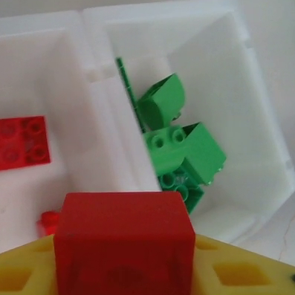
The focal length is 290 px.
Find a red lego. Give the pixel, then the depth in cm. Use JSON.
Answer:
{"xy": [124, 251], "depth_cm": 6.7}

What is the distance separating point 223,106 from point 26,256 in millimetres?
191

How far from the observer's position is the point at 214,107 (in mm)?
238

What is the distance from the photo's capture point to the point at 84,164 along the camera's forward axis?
6.68 inches

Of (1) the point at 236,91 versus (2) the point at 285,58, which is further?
(2) the point at 285,58

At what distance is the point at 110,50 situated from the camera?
14.7 cm

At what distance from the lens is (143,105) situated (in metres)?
0.23

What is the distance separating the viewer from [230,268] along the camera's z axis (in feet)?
0.24

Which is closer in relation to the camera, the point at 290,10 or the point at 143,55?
the point at 143,55

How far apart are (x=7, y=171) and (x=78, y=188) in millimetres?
48

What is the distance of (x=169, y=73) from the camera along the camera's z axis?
0.26 m

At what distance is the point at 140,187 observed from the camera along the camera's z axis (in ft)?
0.48

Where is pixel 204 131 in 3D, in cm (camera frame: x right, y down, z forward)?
(4.4, -1.2, 23.4)

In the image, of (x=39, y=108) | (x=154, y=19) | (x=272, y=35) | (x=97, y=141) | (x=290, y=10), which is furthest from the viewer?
(x=290, y=10)

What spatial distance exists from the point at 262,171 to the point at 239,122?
1.54 inches

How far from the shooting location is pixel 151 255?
0.07m

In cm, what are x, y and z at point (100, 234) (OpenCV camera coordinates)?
(-1.1, 2.0, 6.6)

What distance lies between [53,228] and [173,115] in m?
0.12
